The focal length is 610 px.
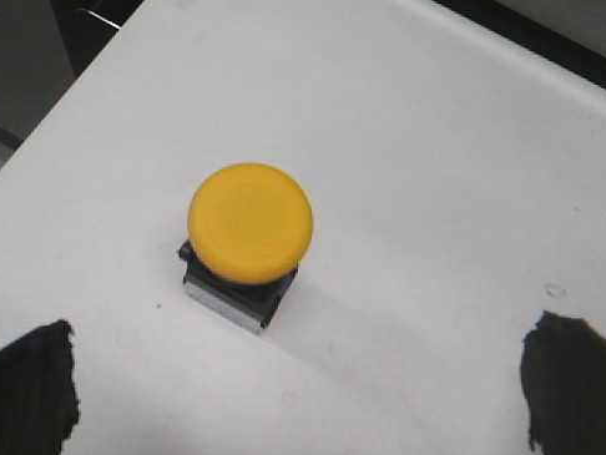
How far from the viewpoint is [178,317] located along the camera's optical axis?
0.803 feet

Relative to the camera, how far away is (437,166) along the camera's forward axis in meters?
0.287

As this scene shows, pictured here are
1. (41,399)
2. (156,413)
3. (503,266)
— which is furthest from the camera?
(503,266)

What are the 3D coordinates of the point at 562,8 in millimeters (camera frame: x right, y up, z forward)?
(127, 108, 301)

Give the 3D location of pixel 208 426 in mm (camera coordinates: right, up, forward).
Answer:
(-35, -75, 231)

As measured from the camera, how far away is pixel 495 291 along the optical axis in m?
0.268

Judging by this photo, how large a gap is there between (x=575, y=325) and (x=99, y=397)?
0.186m

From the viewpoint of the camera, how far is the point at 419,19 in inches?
12.50

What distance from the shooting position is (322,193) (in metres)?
0.273

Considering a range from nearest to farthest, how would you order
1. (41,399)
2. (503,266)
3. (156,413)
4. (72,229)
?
(41,399) → (156,413) → (72,229) → (503,266)

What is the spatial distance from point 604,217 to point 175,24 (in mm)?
223

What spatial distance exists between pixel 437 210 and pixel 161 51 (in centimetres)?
14.8

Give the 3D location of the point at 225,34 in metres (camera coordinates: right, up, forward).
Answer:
(-0.038, 0.094, 0.297)

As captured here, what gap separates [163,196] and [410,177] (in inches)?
4.41

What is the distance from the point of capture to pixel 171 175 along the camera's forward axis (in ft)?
0.873

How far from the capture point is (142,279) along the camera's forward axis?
0.248 m

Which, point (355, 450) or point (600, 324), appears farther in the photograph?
point (600, 324)

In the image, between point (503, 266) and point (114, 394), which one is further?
point (503, 266)

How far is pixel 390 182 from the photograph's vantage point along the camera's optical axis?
0.280m

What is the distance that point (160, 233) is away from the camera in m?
0.256

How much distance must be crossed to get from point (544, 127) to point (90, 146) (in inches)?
8.45

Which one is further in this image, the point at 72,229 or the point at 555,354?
the point at 72,229

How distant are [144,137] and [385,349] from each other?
139 mm
